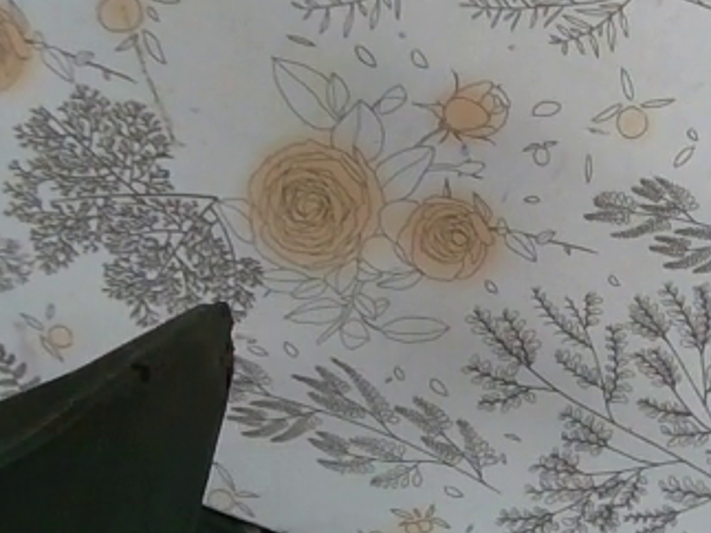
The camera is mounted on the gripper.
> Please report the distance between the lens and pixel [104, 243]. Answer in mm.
276 mm
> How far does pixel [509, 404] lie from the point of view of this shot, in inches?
10.8 in
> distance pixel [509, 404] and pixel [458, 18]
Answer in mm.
120 mm
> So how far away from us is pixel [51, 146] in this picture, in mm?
270 mm
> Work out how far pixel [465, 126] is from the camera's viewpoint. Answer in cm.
25.1 cm
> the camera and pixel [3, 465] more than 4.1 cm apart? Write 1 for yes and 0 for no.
1
